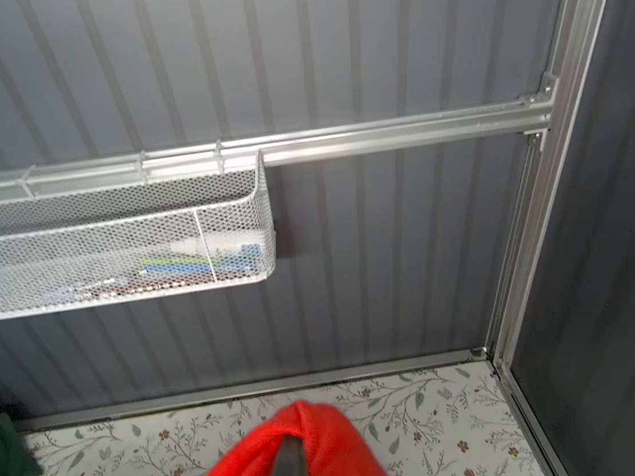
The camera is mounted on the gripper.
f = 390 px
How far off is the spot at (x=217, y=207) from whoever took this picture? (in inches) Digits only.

15.7

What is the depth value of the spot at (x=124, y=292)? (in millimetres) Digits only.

454

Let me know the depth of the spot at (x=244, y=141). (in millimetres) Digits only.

488

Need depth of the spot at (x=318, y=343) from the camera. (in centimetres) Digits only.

73.5

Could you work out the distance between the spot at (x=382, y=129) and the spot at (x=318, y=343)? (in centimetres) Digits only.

40.6

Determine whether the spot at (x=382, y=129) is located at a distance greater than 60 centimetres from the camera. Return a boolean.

false

